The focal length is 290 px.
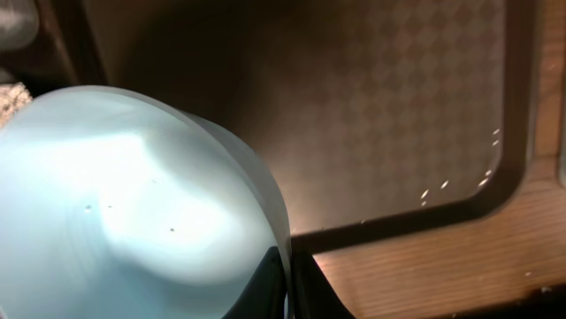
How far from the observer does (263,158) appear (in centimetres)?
20.7

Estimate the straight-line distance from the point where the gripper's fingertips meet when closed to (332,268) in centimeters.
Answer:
16.2

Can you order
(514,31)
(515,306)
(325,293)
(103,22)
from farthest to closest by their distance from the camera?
(515,306)
(514,31)
(103,22)
(325,293)

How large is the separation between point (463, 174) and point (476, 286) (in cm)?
11.5

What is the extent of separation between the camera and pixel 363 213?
22.6cm

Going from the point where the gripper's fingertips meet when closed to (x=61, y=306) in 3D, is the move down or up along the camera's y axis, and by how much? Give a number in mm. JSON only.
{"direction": "down", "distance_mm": 25}

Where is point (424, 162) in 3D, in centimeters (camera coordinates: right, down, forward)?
(10.6, 0.2, 21.9)

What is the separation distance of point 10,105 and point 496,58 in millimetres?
329

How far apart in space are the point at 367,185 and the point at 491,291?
168 millimetres

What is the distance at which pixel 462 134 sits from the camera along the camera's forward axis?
0.709ft

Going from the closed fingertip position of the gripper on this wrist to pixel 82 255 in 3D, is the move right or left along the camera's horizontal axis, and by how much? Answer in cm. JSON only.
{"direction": "left", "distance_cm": 8.7}

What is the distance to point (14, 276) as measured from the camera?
0.344 feet

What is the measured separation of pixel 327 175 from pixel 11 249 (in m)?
0.174

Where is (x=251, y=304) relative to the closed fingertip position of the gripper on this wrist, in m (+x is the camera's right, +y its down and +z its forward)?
(-0.006, -0.004, -0.036)

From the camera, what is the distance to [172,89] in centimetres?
18.9

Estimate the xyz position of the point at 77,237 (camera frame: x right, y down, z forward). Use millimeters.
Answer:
(-89, 33, 122)

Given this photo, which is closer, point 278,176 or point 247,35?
point 247,35

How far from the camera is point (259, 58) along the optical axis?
7.47 inches

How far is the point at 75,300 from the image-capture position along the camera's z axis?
4.65 inches

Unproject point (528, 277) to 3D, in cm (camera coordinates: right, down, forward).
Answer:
(22.4, 10.8, 26.2)

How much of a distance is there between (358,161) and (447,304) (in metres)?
0.168

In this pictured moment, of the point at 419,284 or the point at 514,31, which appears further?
the point at 419,284

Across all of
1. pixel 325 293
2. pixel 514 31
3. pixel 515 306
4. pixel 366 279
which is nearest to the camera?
pixel 325 293

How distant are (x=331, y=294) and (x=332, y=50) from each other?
167mm

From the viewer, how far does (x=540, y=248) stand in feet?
0.837

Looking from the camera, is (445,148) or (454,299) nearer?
(445,148)

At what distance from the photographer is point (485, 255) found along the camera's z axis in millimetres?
252
